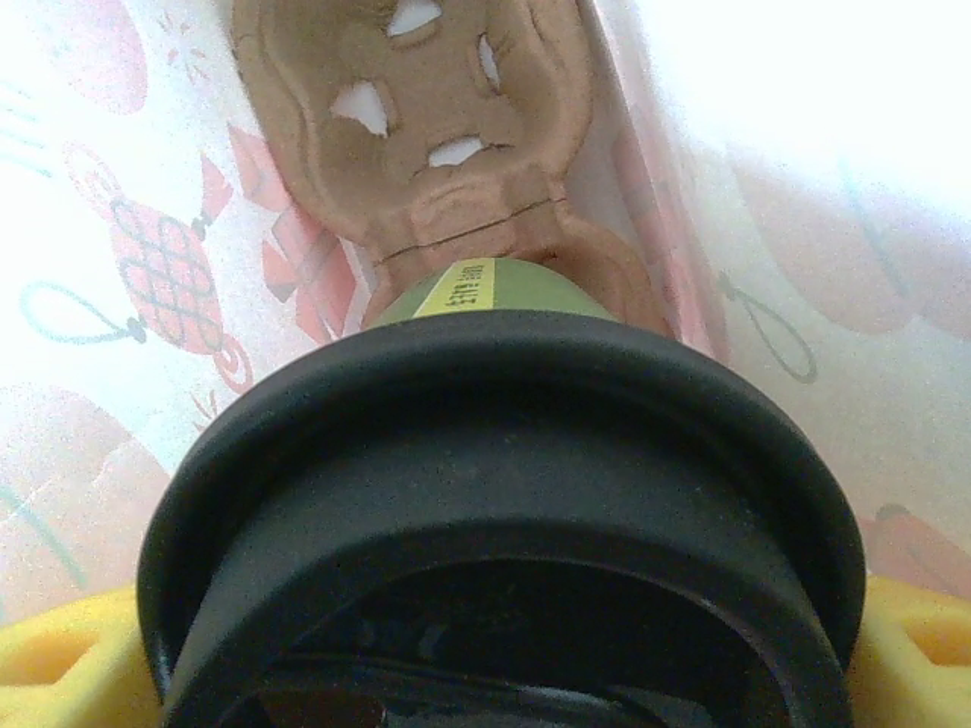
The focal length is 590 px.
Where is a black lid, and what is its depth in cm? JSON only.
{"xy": [501, 501], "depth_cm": 5.0}
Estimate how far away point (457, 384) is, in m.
0.061
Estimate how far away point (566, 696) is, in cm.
6.8
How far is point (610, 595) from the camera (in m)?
0.065
